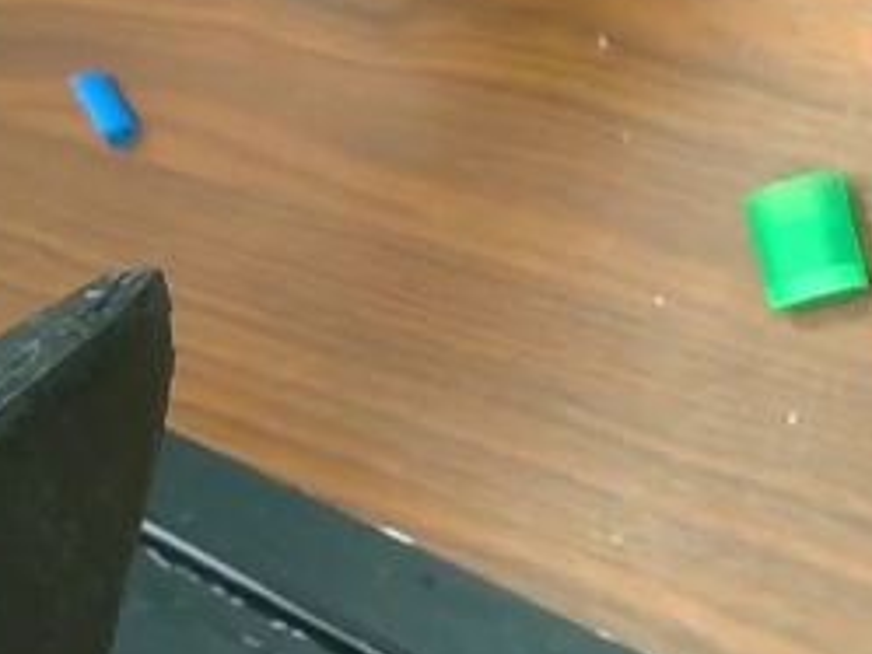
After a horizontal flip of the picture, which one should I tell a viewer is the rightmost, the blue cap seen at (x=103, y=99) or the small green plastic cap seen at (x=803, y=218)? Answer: The blue cap.
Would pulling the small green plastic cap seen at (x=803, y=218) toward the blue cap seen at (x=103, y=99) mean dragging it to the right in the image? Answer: No.
